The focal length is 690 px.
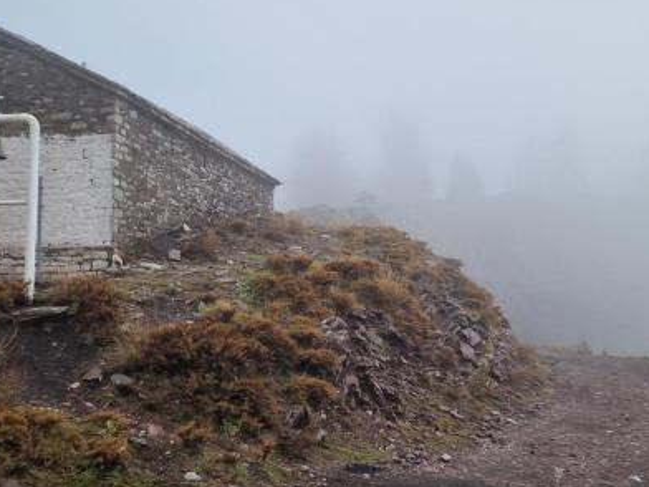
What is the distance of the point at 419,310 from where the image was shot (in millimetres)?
14935

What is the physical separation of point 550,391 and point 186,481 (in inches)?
444

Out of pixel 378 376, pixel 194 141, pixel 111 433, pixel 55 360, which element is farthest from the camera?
pixel 194 141

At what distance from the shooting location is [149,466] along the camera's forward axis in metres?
7.79

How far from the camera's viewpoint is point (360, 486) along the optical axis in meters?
8.32

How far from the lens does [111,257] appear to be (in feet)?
48.4

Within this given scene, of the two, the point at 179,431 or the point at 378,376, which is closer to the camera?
the point at 179,431

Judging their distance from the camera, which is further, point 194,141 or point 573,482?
point 194,141

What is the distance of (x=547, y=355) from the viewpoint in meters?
24.2

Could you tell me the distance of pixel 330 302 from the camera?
43.4 ft

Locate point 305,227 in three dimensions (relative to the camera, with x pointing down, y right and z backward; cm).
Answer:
(-53, -63, -2269)

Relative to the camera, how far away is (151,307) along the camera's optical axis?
11985 mm

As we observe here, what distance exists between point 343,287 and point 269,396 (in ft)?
17.2

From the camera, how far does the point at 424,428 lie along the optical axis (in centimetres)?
1129

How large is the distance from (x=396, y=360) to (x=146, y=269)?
582 cm

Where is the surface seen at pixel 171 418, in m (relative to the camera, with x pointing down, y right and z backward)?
(2.24, -1.97, -8.93)

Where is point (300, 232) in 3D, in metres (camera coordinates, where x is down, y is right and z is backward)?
(-0.35, -0.77, -22.01)

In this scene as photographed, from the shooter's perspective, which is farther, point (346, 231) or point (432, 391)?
point (346, 231)

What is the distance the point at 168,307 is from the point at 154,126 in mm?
6666

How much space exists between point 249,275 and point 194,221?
497cm

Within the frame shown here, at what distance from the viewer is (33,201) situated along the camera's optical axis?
11.3 metres

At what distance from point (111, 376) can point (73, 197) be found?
6986 mm

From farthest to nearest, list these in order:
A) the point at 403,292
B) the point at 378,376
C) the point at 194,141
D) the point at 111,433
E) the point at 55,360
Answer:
the point at 194,141 → the point at 403,292 → the point at 378,376 → the point at 55,360 → the point at 111,433
